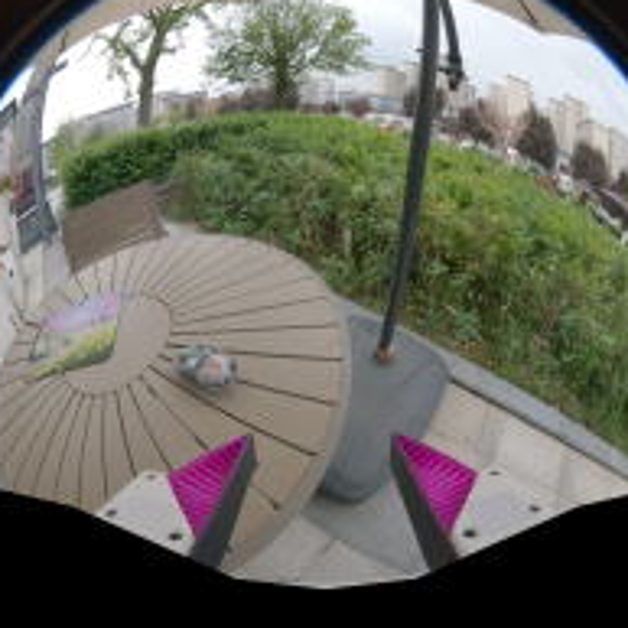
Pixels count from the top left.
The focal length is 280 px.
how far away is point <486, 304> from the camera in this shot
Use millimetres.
approximately 1455 mm
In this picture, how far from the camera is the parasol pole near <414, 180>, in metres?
approximately 0.727 m
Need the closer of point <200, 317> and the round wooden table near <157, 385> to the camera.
the round wooden table near <157, 385>
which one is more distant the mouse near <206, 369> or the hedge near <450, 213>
the hedge
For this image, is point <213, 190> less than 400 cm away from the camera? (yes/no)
yes
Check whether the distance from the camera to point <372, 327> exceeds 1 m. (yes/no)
yes
